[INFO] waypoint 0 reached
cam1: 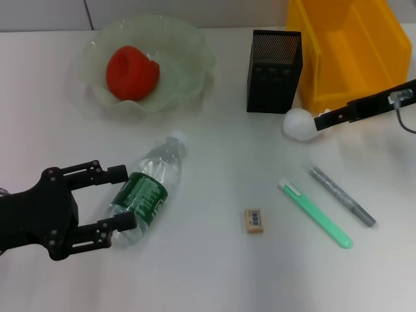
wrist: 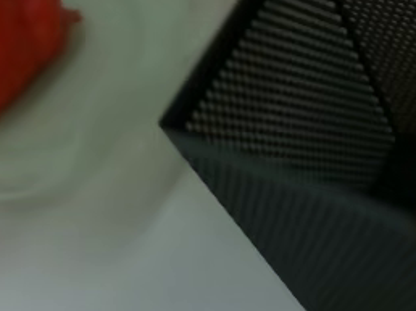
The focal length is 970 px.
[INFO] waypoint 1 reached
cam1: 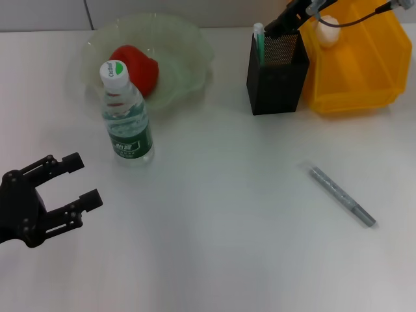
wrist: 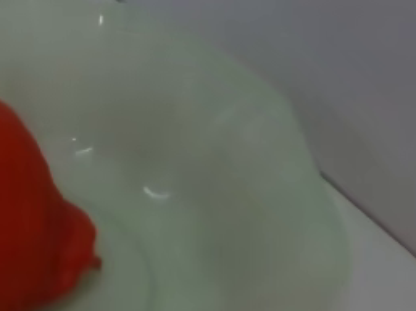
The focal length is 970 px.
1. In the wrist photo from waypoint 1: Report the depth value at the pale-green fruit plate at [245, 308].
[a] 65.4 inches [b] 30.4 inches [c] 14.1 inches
[c]
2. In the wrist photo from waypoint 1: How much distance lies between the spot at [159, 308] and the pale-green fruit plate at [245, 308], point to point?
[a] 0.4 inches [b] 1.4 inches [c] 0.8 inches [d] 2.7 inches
[b]
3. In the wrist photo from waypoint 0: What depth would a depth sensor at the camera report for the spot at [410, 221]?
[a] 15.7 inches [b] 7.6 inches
[b]
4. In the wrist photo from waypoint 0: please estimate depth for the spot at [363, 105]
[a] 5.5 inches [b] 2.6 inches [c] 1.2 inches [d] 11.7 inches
[d]
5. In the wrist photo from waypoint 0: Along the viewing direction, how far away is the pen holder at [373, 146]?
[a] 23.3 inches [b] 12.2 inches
[b]
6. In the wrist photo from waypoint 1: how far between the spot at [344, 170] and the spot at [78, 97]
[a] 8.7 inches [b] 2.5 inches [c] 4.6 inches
[c]
